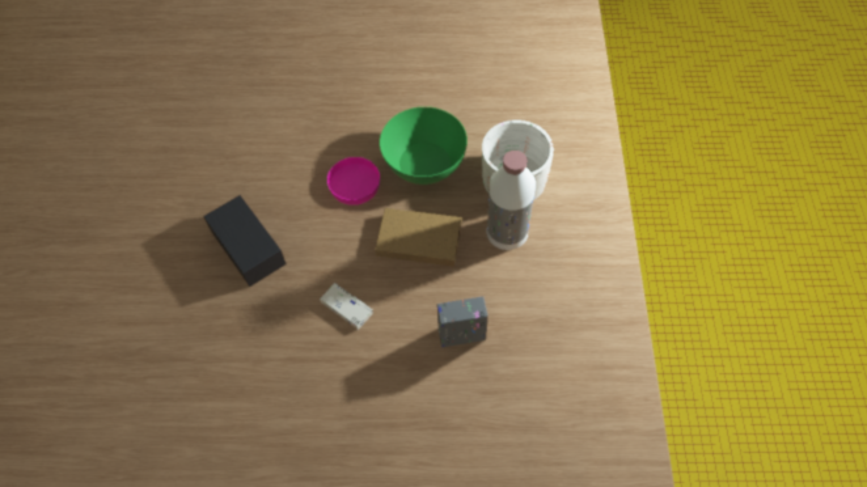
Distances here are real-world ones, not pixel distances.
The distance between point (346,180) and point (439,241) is 19 cm.
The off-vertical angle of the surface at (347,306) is 89 deg.
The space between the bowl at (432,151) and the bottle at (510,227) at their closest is 8 cm.
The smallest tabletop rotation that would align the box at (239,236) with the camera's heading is 35 deg.
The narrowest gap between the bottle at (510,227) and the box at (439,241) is 4 cm.
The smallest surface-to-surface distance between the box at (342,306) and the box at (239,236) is 8 cm.
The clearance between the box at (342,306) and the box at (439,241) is 7 cm.
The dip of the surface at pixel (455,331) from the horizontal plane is 90 deg.
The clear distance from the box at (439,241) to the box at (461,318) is 9 cm.
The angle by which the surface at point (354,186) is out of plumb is 90 deg.
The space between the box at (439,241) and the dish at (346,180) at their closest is 3 cm.
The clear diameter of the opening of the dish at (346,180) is 8 cm.
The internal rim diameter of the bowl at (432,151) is 13 cm.
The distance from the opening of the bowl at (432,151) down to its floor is 6 cm.
